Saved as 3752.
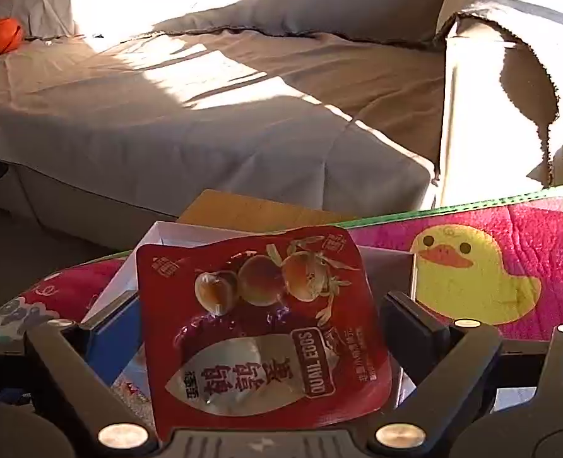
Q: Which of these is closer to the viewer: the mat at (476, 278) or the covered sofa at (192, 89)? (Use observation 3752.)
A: The mat.
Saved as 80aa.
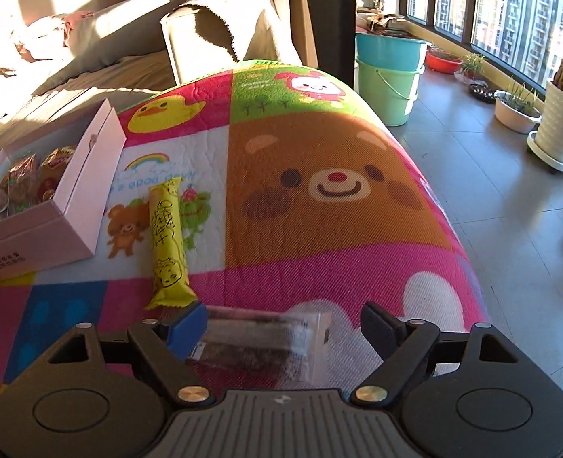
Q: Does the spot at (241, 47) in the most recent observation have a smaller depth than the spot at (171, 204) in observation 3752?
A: Yes.
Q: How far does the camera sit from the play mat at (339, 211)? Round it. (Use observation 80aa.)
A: Approx. 23 centimetres.
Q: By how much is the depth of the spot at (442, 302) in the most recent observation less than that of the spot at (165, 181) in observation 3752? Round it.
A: 72 centimetres.
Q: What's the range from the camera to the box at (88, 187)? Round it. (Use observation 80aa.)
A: Approx. 24 centimetres.
